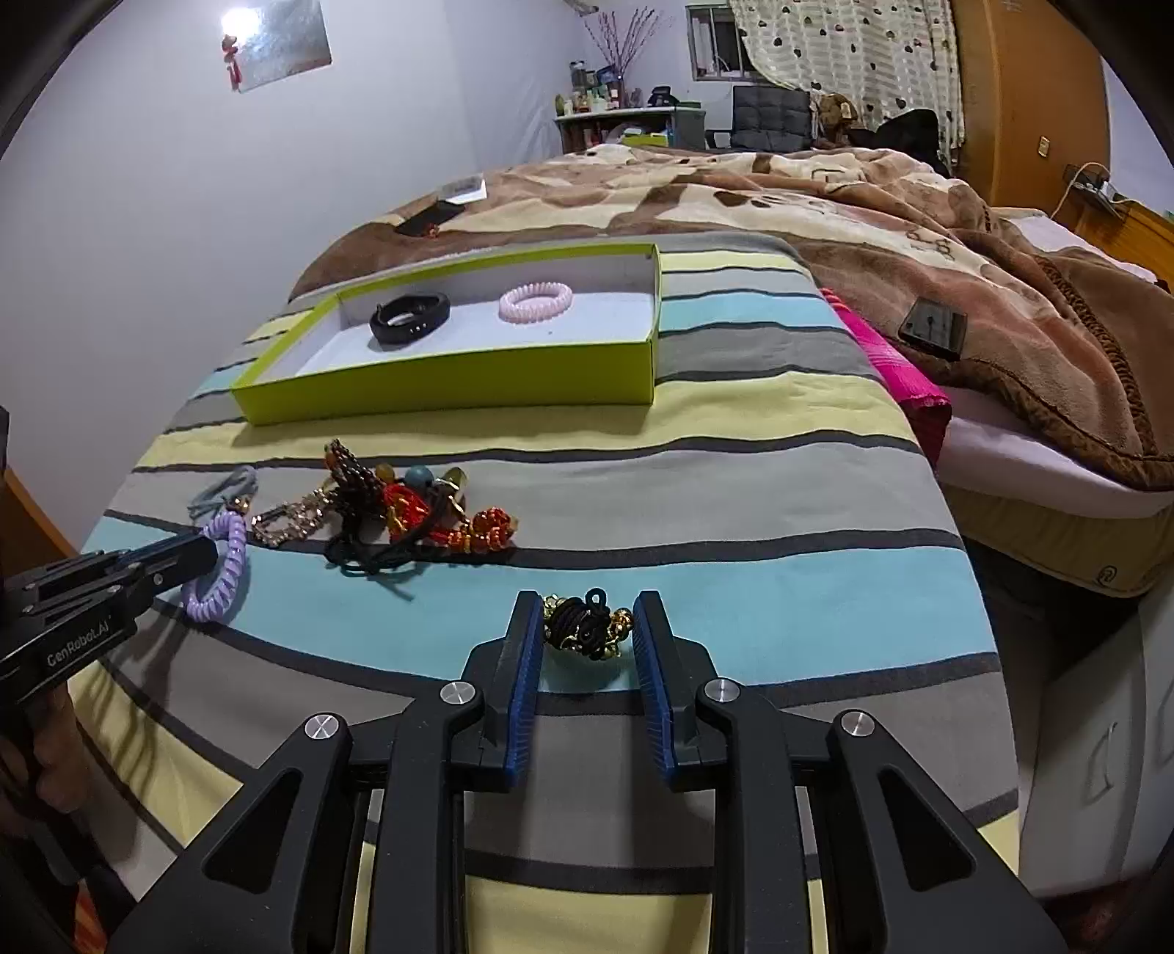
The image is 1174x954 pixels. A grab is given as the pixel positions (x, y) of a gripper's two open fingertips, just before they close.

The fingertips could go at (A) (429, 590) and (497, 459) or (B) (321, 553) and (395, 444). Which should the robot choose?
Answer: B

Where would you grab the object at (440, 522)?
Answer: [[329, 533], [531, 529]]

